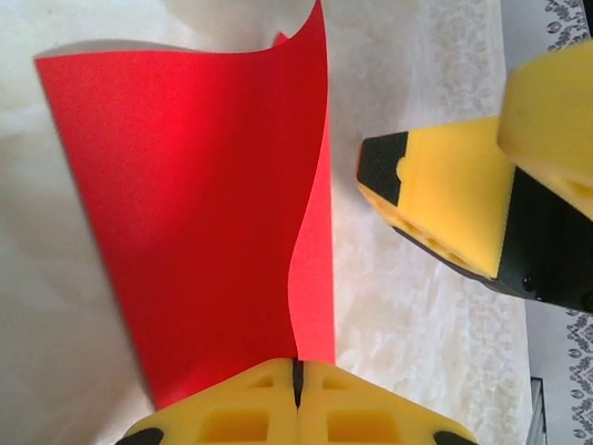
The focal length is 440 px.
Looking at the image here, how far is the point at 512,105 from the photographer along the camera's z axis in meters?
0.067

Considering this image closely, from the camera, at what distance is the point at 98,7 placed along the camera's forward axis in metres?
0.091

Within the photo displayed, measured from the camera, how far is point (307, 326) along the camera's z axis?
0.148m

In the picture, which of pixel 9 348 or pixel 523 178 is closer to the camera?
pixel 9 348

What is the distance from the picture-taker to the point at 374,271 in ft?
0.632

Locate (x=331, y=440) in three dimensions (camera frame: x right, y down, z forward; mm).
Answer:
(6, 36, 72)

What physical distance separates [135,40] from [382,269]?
0.142m

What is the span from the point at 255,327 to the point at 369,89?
0.132 m

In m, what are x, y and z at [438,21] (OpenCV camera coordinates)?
(0.093, -0.132, 0.286)

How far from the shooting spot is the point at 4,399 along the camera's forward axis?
0.074 m

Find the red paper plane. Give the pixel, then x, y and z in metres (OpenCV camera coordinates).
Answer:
(192, 210), at (-0.025, -0.003, 0.105)

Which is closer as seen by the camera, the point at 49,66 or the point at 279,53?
the point at 49,66

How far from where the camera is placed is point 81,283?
0.086 meters

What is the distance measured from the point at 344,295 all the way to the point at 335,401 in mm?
99

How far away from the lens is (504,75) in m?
0.473

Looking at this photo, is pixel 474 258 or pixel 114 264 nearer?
pixel 114 264

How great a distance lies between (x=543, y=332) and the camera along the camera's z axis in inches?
22.96

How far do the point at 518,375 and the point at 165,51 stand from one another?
49.7 cm
